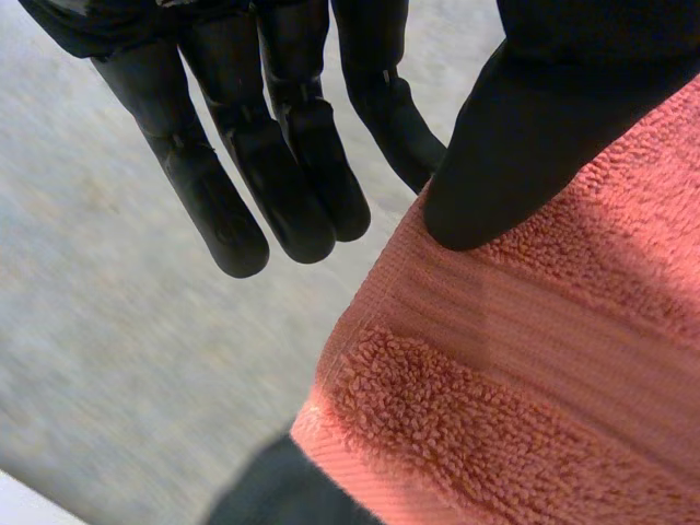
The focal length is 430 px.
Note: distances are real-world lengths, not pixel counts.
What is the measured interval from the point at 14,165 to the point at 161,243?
0.622ft

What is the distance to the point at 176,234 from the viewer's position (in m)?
0.572

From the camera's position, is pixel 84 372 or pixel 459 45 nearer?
pixel 84 372

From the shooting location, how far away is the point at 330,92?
2.046 ft

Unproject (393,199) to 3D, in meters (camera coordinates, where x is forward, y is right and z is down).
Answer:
(0.657, 0.064, -0.102)

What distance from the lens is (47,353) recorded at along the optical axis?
53.6cm

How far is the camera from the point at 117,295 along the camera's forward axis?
55.5 cm

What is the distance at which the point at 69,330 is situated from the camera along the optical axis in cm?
54.1

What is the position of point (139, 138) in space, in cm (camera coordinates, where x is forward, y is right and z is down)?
(55.6, -27.6, -16.7)

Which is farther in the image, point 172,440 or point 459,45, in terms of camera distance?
point 459,45

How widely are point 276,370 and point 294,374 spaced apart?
28 millimetres

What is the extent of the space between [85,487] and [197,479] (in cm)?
13.8

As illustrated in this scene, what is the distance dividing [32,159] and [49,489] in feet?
1.368

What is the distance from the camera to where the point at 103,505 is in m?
0.560

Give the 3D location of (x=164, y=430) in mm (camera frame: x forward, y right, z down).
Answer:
(578, -253, 223)

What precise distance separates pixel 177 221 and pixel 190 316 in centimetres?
12.9

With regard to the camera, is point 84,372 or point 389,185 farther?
point 389,185

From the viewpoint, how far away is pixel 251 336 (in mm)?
605

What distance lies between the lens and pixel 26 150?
0.521 meters

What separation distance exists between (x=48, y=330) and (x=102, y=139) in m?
0.251

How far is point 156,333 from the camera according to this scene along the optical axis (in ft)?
1.871
